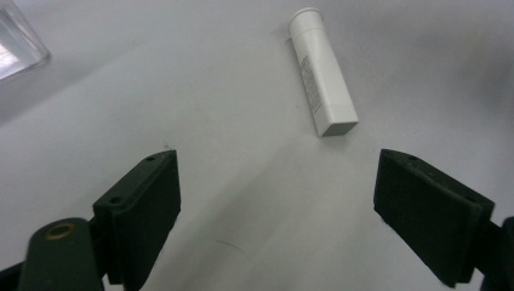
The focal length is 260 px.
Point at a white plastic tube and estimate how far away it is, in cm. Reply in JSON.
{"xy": [331, 103], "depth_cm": 15.5}
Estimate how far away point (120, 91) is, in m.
0.160
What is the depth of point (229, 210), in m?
0.139
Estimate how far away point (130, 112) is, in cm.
15.5
